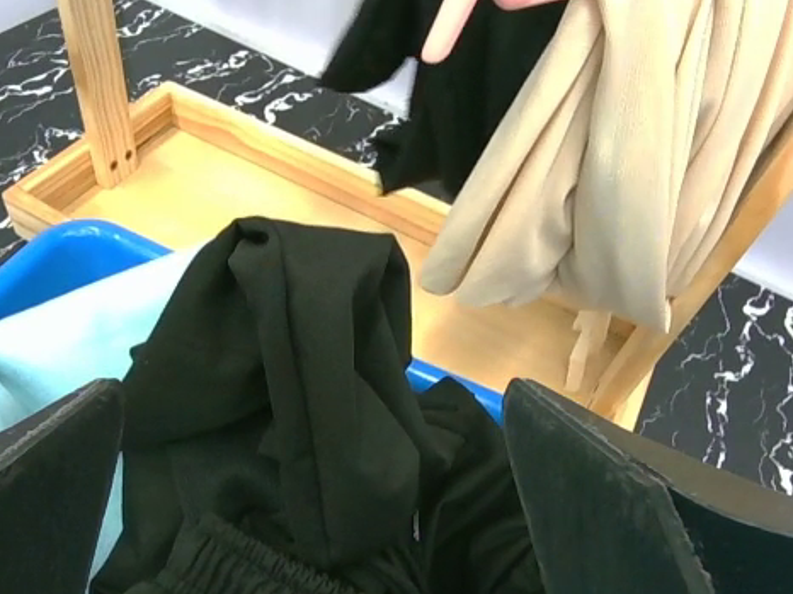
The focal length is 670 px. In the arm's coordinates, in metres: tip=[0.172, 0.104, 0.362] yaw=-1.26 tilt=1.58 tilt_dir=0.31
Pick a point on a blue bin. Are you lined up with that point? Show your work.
Blue bin: at (80, 252)
Going straight down, the gripper lands at: (287, 587)
Offset right in the image ≈ -0.154 m
Offset up in the image ≈ 0.268 m
Image right, in the arm's axes = (cos(yaw), sin(yaw)) = (cos(-1.26), sin(-1.26)) = (0.306, -0.952)
Image up, in the arm's axes = (-sin(yaw), cos(yaw)) = (0.952, 0.306)
Move = offset right · image right + offset up · image up = -0.154 · (0.306, -0.952) + 0.268 · (0.952, 0.306) = (0.208, 0.229) m
Goal = tip + move = (0.172, 0.104) + (0.208, 0.229) = (0.380, 0.333) m
Distance to move = √(0.208² + 0.229²) = 0.309 m
Lined up (within 0.02 m)? 0.309 ≥ 0.02, so no
